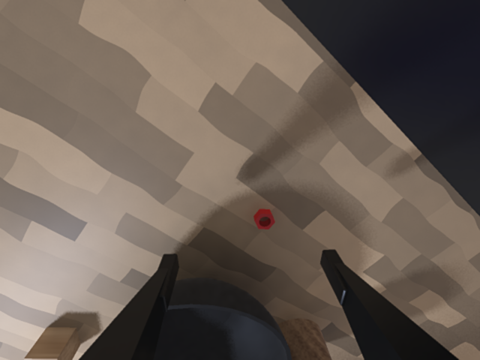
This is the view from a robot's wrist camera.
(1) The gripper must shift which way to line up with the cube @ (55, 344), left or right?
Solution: Going by the photo, left.
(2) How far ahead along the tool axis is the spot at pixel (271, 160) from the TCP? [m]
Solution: It's 0.037 metres.
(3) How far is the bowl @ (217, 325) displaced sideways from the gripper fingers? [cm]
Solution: About 2.5 centimetres left, I think.
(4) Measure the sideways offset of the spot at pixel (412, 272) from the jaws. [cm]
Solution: My estimate is 14.7 centimetres right.
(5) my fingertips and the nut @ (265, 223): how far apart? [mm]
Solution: 37 millimetres, roughly.
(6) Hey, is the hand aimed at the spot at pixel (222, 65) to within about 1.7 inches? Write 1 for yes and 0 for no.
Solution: 0
